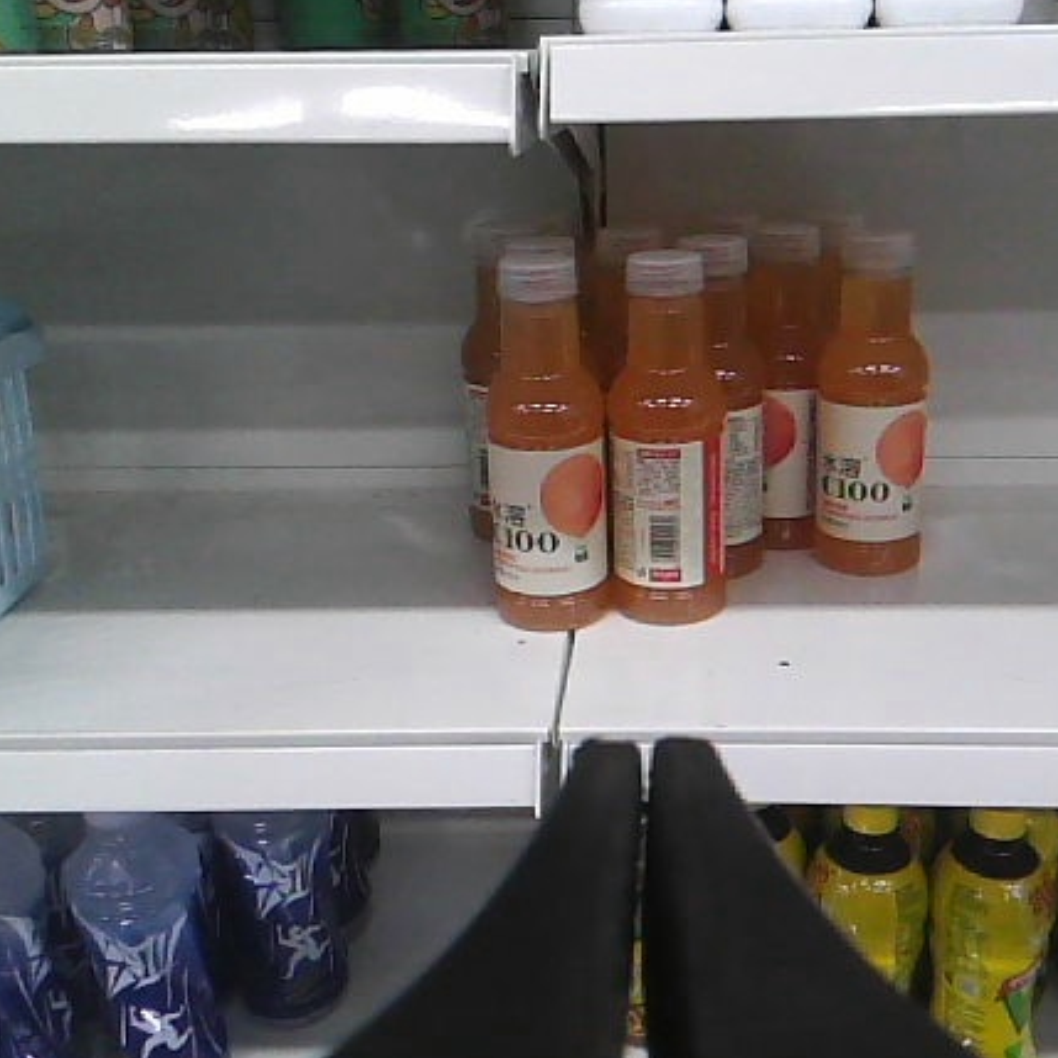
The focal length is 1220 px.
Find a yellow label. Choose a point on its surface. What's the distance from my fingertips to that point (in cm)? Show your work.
Where the fingertips would meet: pixel (645, 829), depth ≈ 12.0 cm
Yellow label: pixel (990, 921), depth ≈ 66.5 cm
Forward = object depth − fingertip depth = 66.5 − 12.0 = 54.5 cm
Right of the fingertips ≈ 18.8 cm
Down from the fingertips ≈ 18.5 cm
Total distance = √(forward² + right² + down²) = √(54.5² + 18.8² + 18.5²) = 60.5 cm
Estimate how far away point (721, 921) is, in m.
0.083
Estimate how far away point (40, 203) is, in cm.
82.2
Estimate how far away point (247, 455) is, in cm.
87.8
